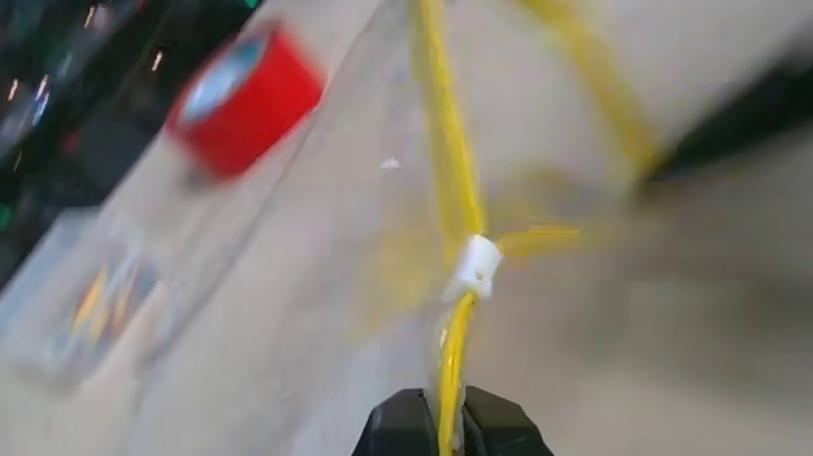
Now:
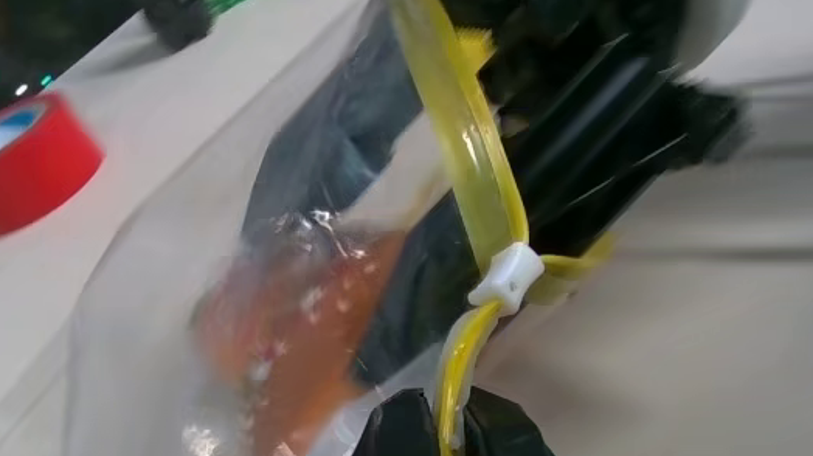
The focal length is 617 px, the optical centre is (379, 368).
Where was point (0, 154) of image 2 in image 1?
[228, 94]
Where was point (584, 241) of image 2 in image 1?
on the gripper
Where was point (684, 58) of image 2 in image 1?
out of view
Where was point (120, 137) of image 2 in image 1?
[337, 56]
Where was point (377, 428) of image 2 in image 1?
on the gripper
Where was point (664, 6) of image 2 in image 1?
out of view
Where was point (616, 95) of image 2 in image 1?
out of view
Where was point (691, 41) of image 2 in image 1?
out of view
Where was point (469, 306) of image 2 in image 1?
on the gripper
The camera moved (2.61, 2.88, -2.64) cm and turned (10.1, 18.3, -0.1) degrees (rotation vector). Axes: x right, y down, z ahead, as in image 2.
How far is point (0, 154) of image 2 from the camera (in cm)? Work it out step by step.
Match in image 1: (228, 94)
Lens distortion: small
Corrected for the turn = (228, 94) rotated by (-10.1, -18.3, 0.1) degrees = (12, 188)
Parallax in y = 188 - 154 = 34 px
Pixels from centre = 188 - 368 = -180 px
Depth = (focal length * move down - pixels from centre * move ahead) / parallax = (617 * 2.88 - (-180) * (-2.64)) / 34 = (1776.96 - 475.2) / 34 = 1301.76 / 34 = 38.3 cm
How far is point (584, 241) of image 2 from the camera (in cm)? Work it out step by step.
Match in image 1: it moves with the camera, so can't triangulate
Depth by eye: about 11.6 cm
